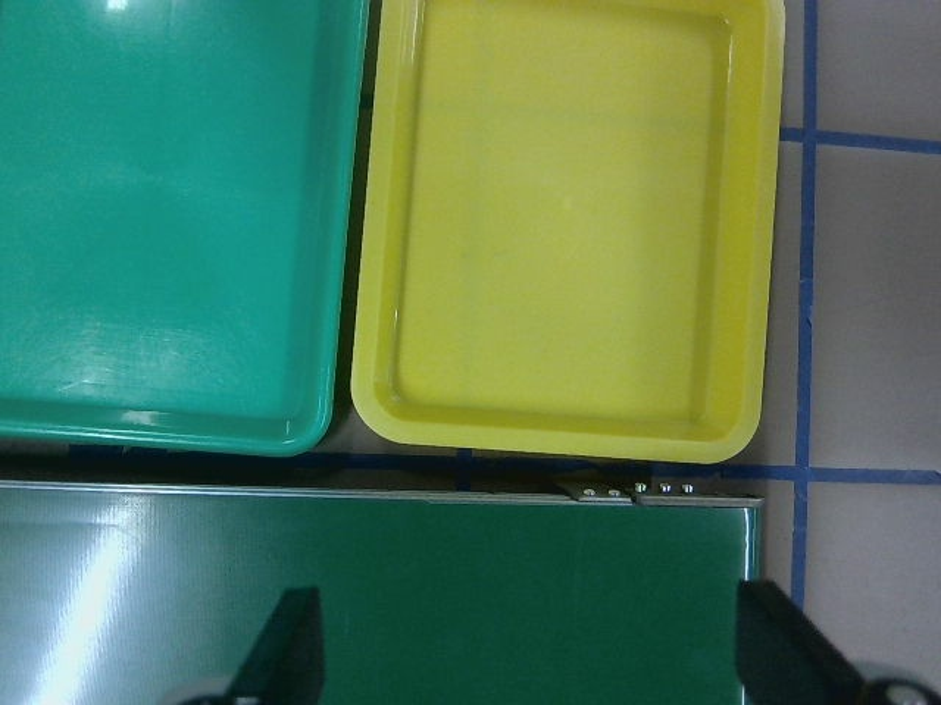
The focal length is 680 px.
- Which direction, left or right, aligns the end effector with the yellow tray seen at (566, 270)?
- Right.
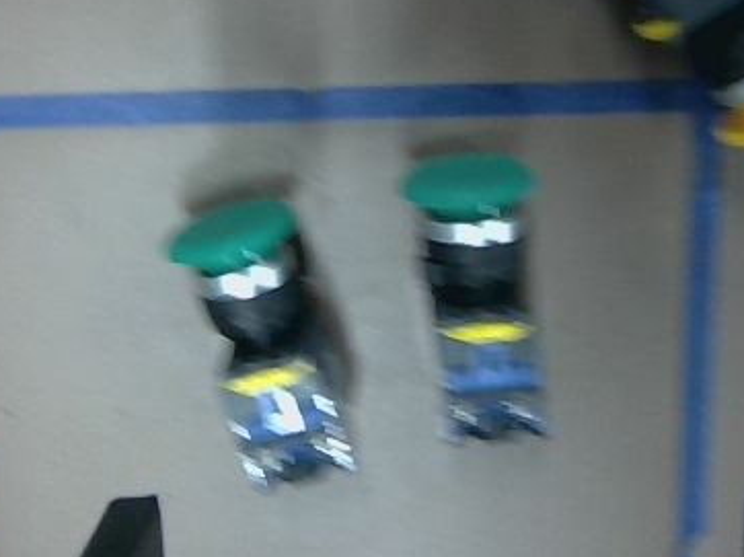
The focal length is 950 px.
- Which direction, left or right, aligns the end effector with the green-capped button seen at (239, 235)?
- Left.
